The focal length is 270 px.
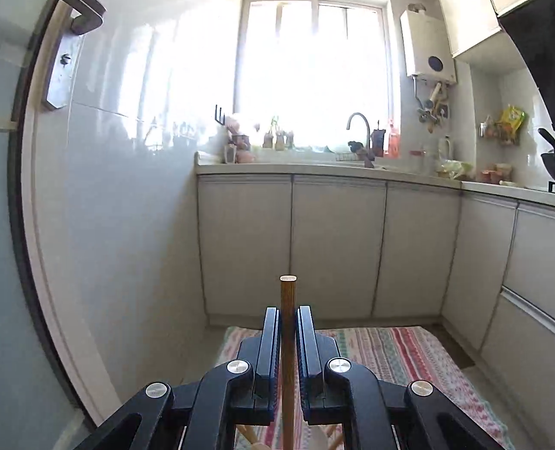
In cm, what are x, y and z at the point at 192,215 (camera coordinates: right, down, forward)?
(-35.2, -4.4, 105.9)

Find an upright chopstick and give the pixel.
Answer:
[288, 375]

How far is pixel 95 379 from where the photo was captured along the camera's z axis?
26.7 centimetres

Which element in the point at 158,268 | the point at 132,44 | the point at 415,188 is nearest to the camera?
the point at 132,44

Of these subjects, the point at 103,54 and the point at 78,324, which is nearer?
the point at 78,324

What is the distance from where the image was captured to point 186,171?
3.218 ft

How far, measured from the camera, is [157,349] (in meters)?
0.701

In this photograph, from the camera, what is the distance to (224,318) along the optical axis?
121.7 cm

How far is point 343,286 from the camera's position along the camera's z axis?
45.30 inches

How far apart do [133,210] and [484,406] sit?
37.88 inches

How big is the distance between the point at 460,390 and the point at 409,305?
0.796m

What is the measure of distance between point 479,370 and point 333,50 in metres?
2.101

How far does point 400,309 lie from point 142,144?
4.197 ft

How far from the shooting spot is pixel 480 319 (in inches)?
32.43

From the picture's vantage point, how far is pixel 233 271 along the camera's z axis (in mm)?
1165

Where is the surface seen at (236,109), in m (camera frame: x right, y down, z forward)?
(-0.280, -0.793, 1.680)

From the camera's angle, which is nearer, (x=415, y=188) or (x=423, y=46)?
(x=415, y=188)

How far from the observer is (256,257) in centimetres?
114.5
